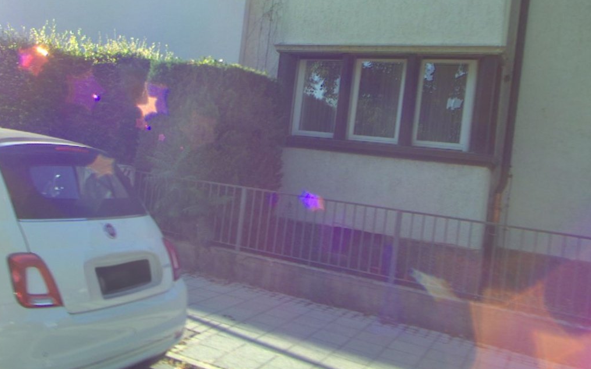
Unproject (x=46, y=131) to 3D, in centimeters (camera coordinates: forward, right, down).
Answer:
(875, -400, -82)

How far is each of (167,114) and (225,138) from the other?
0.88 meters

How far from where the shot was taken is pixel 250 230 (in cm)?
774

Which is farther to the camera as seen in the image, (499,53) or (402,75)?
(402,75)

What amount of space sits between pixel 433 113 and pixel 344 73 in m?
1.51

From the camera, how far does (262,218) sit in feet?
23.6

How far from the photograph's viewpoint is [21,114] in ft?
27.7

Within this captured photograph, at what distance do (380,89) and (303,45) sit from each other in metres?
1.46

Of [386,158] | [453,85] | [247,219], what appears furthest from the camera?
[453,85]

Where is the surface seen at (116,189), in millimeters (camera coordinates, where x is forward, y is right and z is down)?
(3516, -1130, 32)

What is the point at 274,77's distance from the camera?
9.99 m

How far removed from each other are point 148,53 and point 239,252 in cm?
388

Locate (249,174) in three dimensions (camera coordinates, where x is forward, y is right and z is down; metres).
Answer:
(7.73, -0.63, -0.13)

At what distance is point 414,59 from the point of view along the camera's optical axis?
8303mm

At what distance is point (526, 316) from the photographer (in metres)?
5.79

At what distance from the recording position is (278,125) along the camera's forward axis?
323 inches

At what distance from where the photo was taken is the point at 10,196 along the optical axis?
2.76m

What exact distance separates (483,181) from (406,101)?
1.43 m

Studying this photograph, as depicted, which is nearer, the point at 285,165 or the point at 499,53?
the point at 499,53

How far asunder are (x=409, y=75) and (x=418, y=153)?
1.05 meters

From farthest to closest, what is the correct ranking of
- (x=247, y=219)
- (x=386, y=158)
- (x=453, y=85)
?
(x=453, y=85)
(x=386, y=158)
(x=247, y=219)

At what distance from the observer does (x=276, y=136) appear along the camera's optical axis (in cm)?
835
